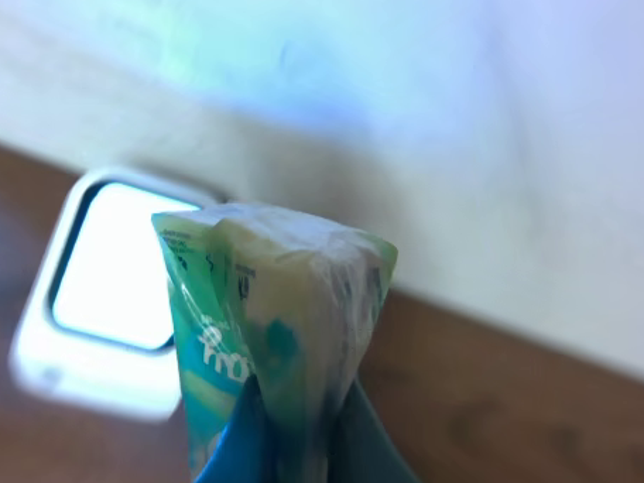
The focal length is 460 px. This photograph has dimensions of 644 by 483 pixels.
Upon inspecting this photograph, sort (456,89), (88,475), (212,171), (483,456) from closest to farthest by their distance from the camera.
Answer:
(456,89) < (88,475) < (212,171) < (483,456)

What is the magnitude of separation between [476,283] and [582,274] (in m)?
0.069

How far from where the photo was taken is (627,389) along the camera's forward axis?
0.435 m

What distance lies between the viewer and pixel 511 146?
0.242m

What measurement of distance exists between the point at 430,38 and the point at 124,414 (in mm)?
264

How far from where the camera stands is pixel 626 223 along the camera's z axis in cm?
27.6

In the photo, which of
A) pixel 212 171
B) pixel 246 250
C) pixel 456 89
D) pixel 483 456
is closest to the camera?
pixel 246 250

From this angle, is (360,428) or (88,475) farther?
(88,475)

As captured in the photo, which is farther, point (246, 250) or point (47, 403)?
point (47, 403)

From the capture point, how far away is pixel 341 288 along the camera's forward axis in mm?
81

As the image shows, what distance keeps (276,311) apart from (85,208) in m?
0.194

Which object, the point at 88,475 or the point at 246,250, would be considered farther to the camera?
the point at 88,475

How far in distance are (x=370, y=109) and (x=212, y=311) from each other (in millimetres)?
171

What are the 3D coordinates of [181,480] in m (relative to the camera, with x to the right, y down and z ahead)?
(-0.084, 0.143, 0.266)

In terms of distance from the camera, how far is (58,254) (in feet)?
0.733

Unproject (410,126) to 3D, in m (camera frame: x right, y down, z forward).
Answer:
(0.045, -0.060, 0.243)

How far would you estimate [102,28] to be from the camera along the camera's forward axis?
22.6cm

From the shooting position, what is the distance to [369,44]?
0.208 m

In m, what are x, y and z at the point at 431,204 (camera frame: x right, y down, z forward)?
(0.068, -0.023, 0.293)

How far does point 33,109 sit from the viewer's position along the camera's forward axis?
0.284 m

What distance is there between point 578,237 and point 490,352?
0.142m

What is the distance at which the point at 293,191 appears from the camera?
1.010 ft

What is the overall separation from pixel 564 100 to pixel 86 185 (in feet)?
0.776
